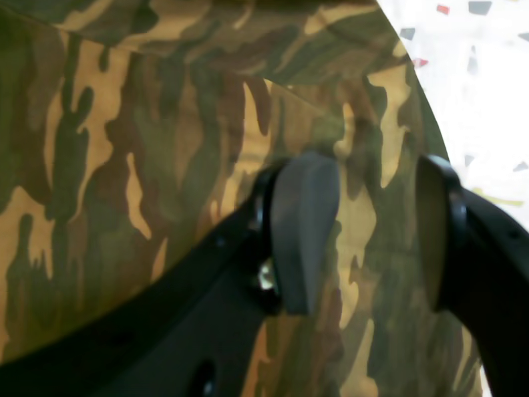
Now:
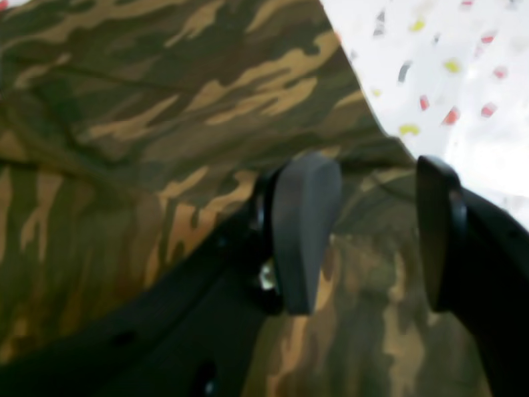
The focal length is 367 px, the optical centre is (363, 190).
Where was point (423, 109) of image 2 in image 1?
out of view
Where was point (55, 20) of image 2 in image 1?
out of view
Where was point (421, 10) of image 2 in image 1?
out of view
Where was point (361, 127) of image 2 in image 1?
out of view
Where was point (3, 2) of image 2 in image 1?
out of view
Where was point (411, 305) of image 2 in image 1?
[361, 161]
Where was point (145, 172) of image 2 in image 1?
[48, 0]
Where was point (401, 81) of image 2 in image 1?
out of view
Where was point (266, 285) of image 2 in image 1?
on the gripper
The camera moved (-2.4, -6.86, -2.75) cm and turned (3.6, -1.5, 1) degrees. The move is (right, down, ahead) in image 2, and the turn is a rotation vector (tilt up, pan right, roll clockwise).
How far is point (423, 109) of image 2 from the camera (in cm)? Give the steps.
Match in image 1: out of view, so can't triangulate
Depth ≈ 22.0 cm
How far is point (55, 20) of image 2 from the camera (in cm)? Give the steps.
Match in image 1: out of view, so can't triangulate
Depth ≈ 21.4 cm
